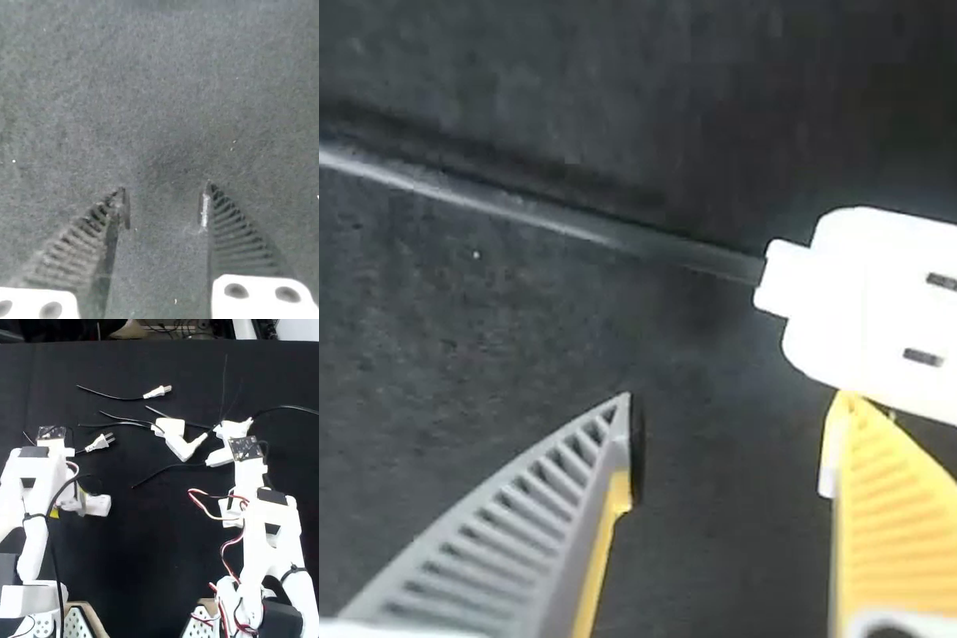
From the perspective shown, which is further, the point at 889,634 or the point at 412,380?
the point at 412,380

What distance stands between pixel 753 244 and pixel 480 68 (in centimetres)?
5.4

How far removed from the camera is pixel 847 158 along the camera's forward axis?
0.387 feet

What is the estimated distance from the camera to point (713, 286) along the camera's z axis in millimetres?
132

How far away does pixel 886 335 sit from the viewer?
118 millimetres

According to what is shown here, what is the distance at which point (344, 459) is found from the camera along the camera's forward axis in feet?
0.53

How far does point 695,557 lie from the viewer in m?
0.17

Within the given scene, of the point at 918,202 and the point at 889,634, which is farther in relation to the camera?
the point at 918,202

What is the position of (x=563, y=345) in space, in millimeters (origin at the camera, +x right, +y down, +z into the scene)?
(-15, 5, 142)

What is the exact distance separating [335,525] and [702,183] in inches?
4.71

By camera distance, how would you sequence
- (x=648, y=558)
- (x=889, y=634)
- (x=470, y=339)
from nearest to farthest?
(x=889, y=634)
(x=470, y=339)
(x=648, y=558)

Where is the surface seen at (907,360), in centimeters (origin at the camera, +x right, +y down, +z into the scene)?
(4.5, 0.7, 11.8)

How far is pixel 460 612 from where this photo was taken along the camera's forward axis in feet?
0.27

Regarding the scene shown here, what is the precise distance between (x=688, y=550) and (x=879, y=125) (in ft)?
0.35

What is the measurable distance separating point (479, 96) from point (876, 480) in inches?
3.36

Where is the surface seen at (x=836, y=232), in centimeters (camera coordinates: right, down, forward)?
(3.3, -1.4, 11.7)

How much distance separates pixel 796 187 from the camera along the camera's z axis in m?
0.12

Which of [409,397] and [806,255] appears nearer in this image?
[806,255]

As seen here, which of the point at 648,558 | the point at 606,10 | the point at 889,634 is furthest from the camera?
the point at 648,558

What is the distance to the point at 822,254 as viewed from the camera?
11.8cm

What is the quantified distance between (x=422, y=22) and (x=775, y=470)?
0.11m

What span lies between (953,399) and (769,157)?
5.1 centimetres

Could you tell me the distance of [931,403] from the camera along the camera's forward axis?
120 millimetres
